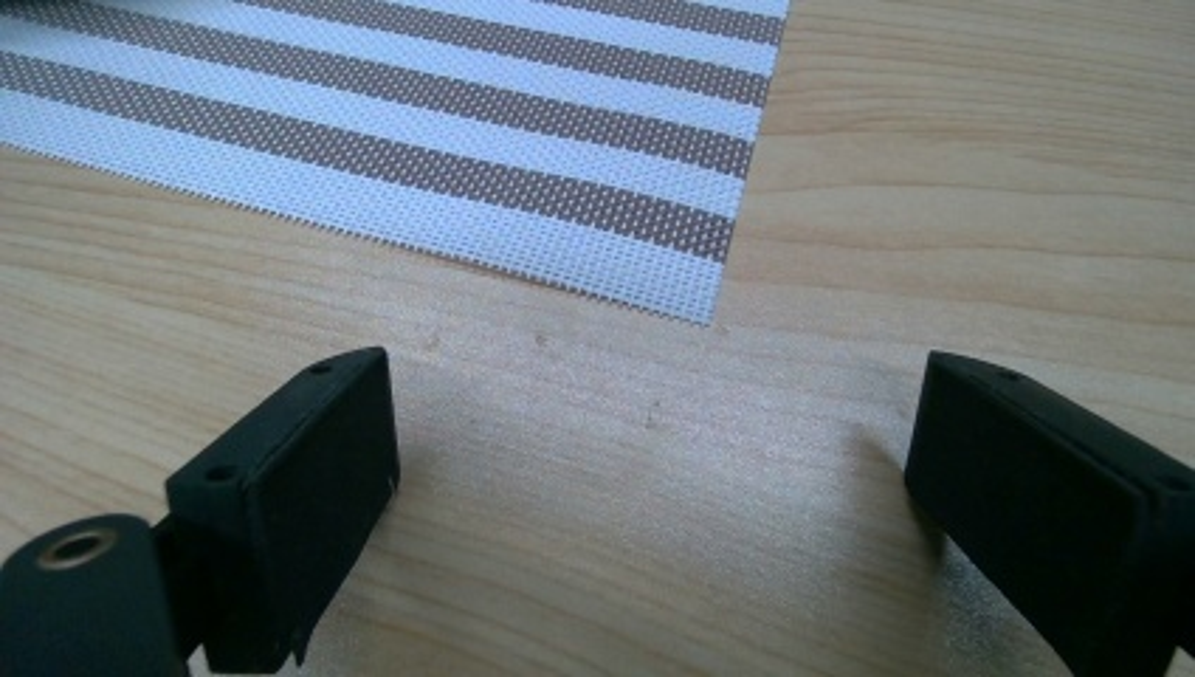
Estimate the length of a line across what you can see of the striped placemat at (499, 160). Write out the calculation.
Actual span ≈ 15.1 cm
Edge pixels: (66, 160), (748, 160)
Span in the image = 748 − 66 = 682 px
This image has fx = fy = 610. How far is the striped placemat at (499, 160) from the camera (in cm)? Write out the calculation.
Depth = focal length × actual span / span in the image = 610 × 15.1 / 682 = 13.5 cm
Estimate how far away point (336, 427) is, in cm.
7.2
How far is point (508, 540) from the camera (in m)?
0.098
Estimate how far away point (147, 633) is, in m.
0.046
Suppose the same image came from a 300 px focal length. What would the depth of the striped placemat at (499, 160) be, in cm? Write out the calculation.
Depth = focal length × actual span / span in the image = 300 × 15.1 / 682 = 6.6 cm
